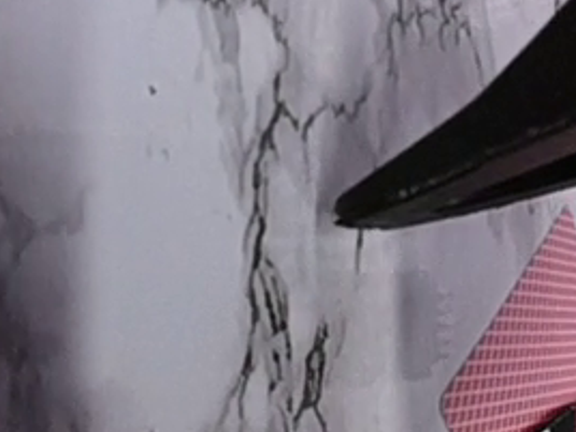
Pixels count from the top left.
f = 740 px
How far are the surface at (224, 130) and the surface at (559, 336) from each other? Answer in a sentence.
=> The actual distance between the surface at (224, 130) and the surface at (559, 336) is close to 12.3 cm.
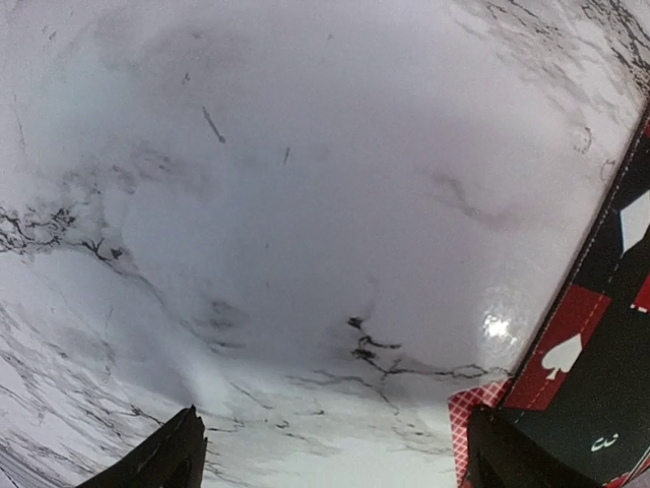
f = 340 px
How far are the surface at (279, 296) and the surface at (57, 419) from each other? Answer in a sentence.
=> The actual distance between the surface at (279, 296) and the surface at (57, 419) is close to 15.1 cm.
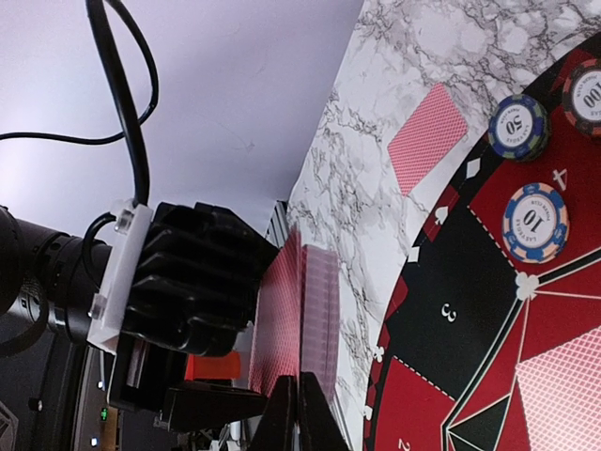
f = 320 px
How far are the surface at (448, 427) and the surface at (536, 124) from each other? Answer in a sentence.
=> The actual distance between the surface at (448, 427) and the surface at (536, 124) is close to 19.8 cm.
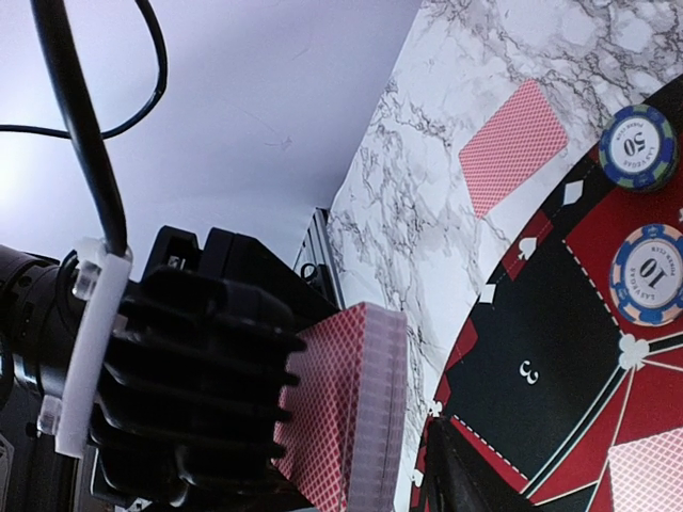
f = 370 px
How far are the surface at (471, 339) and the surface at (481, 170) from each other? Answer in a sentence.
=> The actual distance between the surface at (471, 339) and the surface at (481, 170) is close to 11.8 cm.
